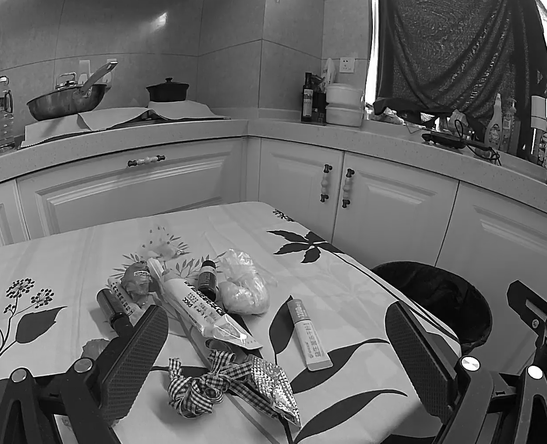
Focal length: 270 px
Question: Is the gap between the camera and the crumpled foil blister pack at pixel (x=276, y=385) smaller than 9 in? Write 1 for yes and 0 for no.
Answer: 1

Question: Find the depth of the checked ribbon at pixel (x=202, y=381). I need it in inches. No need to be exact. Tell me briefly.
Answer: 7 in or so.

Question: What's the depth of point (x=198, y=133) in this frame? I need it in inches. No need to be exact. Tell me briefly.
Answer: It's about 32 in away.

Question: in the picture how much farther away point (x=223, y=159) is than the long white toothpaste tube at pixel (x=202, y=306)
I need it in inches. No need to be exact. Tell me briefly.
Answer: Close to 27 in.

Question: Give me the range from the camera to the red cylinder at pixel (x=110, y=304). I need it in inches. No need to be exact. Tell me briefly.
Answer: I'd say 10 in.

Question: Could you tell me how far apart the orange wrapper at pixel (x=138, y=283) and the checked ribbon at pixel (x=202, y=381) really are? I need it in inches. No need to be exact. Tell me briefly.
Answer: The distance is about 6 in.

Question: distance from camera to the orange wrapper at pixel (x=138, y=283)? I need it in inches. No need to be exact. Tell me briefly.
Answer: The depth is 11 in.

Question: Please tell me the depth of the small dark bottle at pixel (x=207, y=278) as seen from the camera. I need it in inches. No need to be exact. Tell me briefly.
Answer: 12 in, roughly.

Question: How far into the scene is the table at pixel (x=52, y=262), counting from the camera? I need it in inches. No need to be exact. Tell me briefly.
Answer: Close to 13 in.

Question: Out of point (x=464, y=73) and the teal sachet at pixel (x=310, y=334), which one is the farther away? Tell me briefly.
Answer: I'd go with point (x=464, y=73).

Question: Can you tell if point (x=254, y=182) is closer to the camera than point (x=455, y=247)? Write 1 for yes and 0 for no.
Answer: 0

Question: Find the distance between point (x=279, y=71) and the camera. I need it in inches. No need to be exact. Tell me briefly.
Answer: Point (x=279, y=71) sits about 42 in away.

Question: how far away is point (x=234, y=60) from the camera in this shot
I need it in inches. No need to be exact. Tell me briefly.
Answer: 42 in from the camera.

